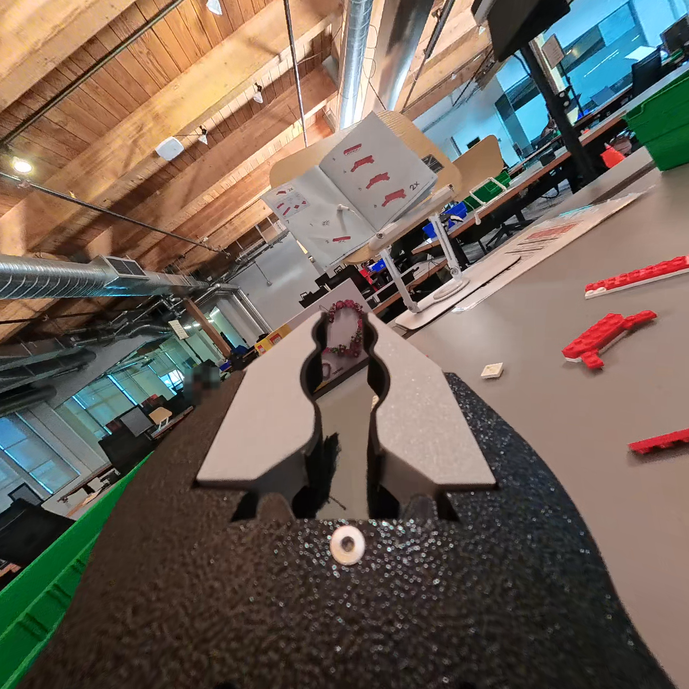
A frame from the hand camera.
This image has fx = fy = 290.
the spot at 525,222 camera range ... 4.000 meters
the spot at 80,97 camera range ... 2.465 meters
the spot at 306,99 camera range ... 4.033 meters
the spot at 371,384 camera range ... 0.110 meters
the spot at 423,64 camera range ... 4.732 meters
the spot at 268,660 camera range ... 0.038 meters
